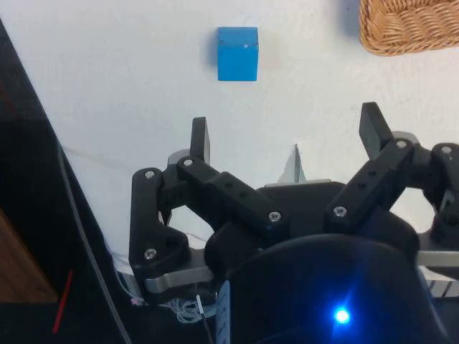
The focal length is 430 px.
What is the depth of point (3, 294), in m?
1.111
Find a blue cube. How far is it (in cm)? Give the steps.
Pixel: (238, 53)
Edge pixels: (238, 27), (238, 81)
Apparent size = 81 − 27 = 54 px
True size ≈ 6.7 cm
Depth = focal length × true size ÷ apparent size = 430 × 6.7 ÷ 54 = 53.4 cm
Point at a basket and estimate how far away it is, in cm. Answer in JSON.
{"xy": [409, 26], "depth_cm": 51.7}
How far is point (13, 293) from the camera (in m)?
1.111
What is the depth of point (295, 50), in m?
0.581
